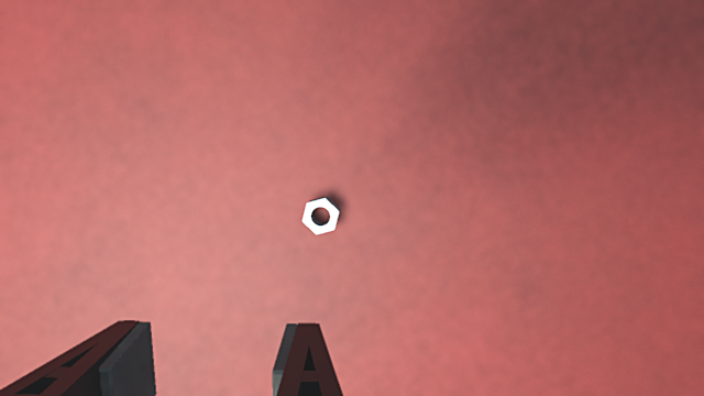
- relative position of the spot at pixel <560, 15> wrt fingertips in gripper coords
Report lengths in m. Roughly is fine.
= 0.10 to the right / 0.08 up / 0.12 forward
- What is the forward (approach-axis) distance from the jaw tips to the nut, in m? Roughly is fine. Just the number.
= 0.11
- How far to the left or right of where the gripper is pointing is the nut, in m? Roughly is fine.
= 0.01 to the right
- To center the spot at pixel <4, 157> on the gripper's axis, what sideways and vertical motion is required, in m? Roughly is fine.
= 0.12 to the left / 0.02 up
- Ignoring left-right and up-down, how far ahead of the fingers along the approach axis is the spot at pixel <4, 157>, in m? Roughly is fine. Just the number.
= 0.12
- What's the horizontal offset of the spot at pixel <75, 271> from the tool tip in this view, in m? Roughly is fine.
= 0.09 to the left
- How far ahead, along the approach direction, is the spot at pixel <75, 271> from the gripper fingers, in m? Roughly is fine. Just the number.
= 0.12
